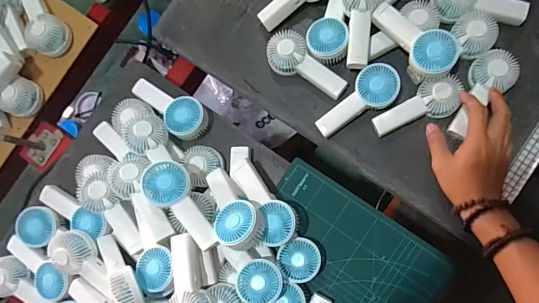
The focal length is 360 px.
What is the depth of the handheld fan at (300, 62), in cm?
57.3
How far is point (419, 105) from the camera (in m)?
0.53
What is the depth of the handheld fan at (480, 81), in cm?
54.7
